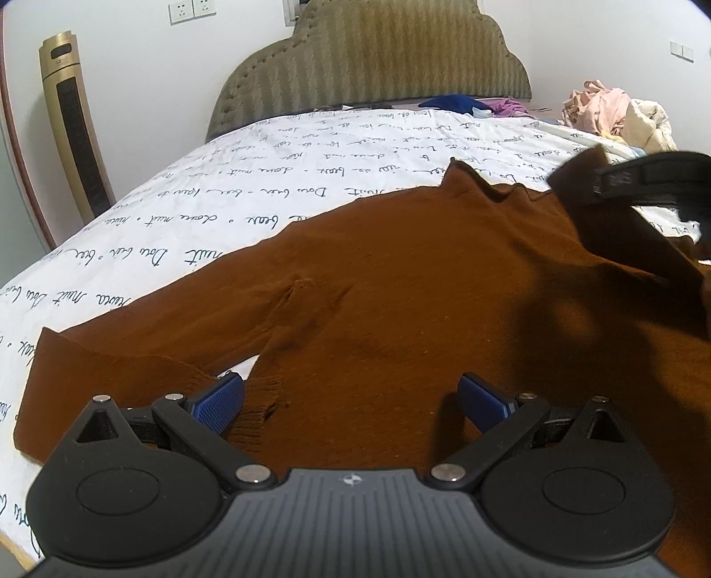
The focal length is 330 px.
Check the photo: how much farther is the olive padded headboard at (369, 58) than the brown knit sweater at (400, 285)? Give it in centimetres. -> 94.5 centimetres
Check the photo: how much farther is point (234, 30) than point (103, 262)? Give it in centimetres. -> 60.5 centimetres
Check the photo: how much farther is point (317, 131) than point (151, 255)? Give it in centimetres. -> 31.3 centimetres
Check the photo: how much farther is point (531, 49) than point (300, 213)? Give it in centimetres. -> 129.2 centimetres
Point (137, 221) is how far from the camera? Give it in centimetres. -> 32.7 centimetres
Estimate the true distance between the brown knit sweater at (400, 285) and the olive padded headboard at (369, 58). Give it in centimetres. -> 138.9 centimetres
